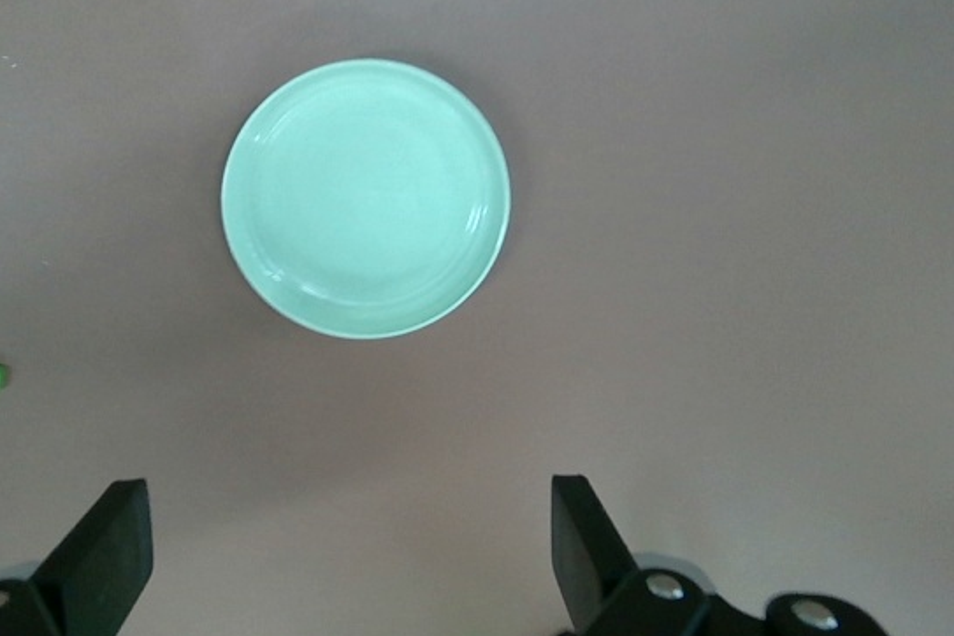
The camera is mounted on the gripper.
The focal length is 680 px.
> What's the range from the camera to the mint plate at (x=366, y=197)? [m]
0.489
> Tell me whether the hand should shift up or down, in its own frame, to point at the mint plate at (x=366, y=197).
up
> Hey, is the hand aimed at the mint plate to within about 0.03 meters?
Nope.
